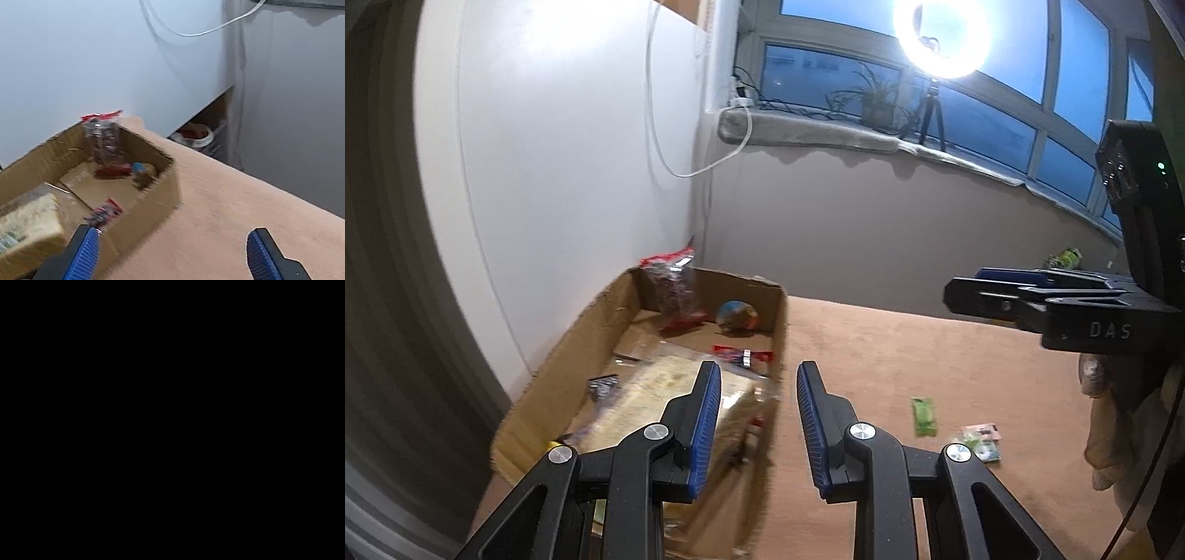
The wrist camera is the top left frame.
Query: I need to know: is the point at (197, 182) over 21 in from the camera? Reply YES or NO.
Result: NO.
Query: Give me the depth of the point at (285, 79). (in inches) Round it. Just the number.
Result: 27
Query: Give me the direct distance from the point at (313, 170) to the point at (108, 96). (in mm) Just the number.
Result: 599
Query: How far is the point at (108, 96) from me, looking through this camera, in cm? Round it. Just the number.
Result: 48
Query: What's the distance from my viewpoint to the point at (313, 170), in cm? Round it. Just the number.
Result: 75
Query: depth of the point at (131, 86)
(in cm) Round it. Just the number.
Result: 52
